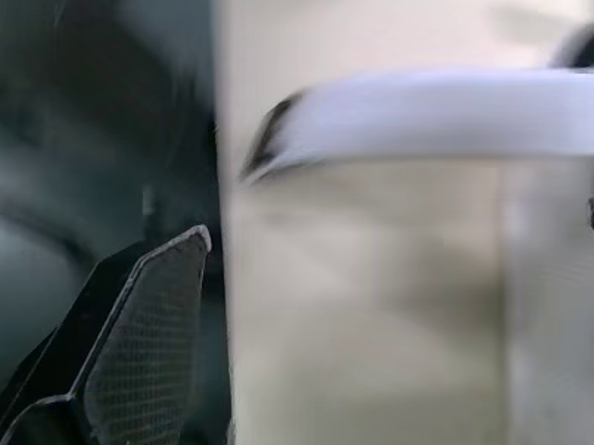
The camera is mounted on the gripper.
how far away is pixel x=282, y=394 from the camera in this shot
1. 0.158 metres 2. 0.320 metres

1

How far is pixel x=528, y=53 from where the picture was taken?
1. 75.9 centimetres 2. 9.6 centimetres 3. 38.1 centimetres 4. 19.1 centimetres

4

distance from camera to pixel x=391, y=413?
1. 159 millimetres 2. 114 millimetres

1

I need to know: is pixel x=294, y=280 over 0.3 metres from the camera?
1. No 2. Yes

1

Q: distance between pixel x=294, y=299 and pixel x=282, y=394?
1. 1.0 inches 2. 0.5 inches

1

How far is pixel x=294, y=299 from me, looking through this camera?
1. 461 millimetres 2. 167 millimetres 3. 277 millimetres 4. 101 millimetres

2

